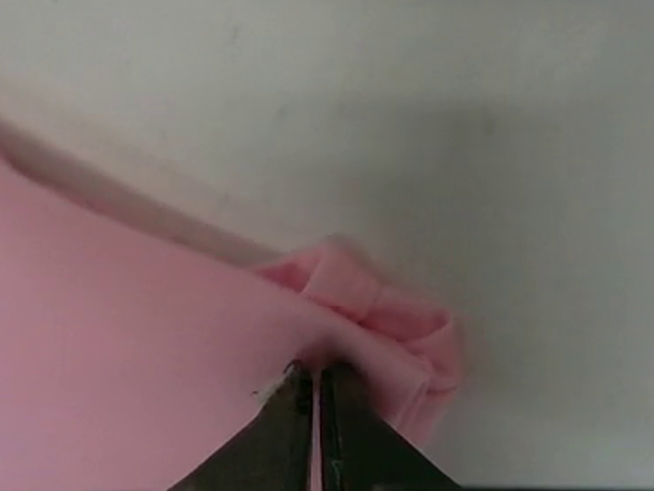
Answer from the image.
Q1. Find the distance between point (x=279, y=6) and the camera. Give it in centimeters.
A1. 14.5 centimeters.

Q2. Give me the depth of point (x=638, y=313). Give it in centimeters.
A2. 13.2 centimeters.

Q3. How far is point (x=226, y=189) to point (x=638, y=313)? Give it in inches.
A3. 3.6 inches.

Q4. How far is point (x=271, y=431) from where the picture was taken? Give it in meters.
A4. 0.102 meters.

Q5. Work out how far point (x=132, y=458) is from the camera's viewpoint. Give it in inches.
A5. 7.1 inches.

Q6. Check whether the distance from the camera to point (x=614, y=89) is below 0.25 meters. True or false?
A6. True.

